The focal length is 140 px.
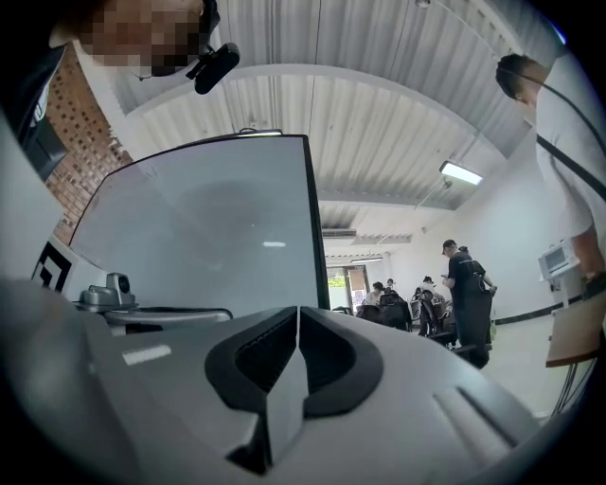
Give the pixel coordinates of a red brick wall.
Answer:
(77, 162)

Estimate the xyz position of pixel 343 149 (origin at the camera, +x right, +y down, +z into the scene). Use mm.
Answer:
(468, -1044, 1497)

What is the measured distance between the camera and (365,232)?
330.3 centimetres

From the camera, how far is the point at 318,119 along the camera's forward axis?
1201 mm

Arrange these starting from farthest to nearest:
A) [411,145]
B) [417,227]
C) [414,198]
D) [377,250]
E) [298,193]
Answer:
1. [377,250]
2. [417,227]
3. [414,198]
4. [411,145]
5. [298,193]

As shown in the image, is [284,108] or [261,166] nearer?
[261,166]

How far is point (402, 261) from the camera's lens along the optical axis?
3.539 m

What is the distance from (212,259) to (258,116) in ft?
5.019

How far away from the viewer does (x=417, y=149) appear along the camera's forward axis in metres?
1.370

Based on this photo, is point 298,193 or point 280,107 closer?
point 298,193

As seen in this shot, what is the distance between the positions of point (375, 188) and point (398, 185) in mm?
385

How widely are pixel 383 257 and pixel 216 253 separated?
171.10 inches

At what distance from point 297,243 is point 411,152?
2115mm

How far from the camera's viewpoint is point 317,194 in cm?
210.7

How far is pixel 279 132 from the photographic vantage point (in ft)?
3.293

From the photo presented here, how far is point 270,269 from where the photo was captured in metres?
0.283

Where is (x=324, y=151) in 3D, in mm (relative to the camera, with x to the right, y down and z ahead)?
(246, -1021, 1526)

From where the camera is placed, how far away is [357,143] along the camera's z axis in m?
1.415
